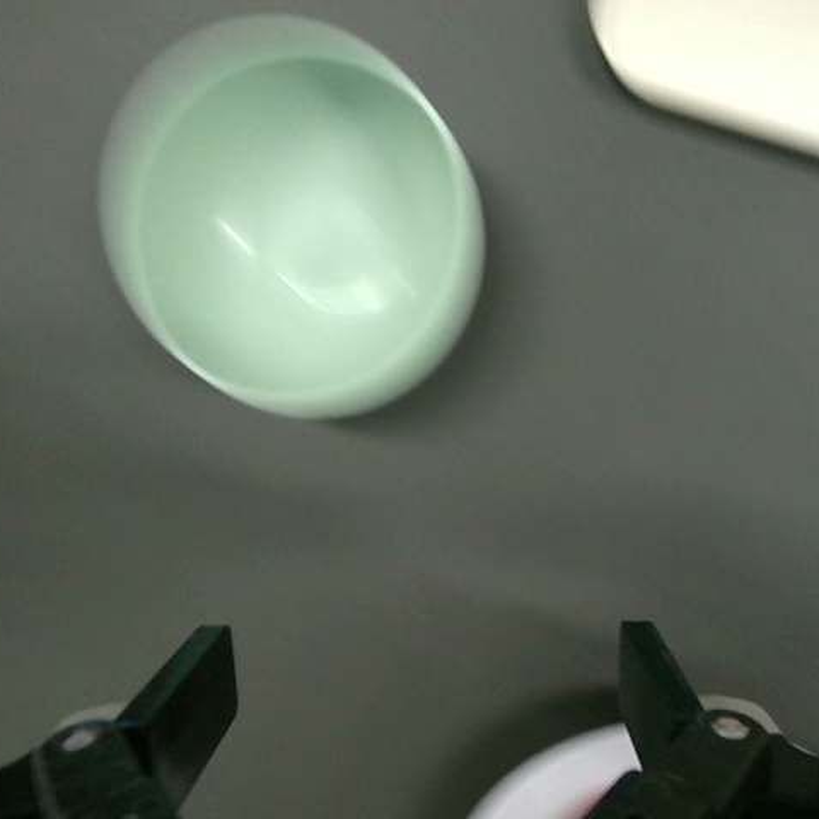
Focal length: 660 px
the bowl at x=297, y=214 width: 0.134 m
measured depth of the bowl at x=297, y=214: 0.291 m
